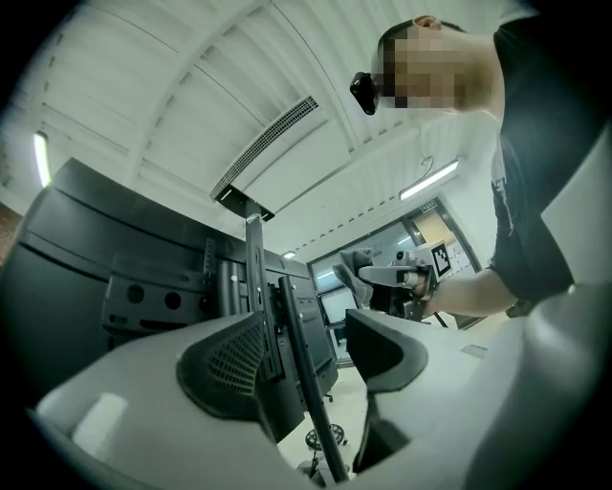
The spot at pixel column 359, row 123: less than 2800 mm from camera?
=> yes
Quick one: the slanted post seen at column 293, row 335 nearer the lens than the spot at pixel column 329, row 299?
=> yes
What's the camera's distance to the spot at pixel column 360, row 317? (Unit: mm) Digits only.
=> 74
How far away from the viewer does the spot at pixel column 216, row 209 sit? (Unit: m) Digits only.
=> 1.751
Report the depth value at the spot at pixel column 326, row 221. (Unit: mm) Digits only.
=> 2899
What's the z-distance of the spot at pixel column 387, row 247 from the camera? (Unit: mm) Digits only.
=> 3016
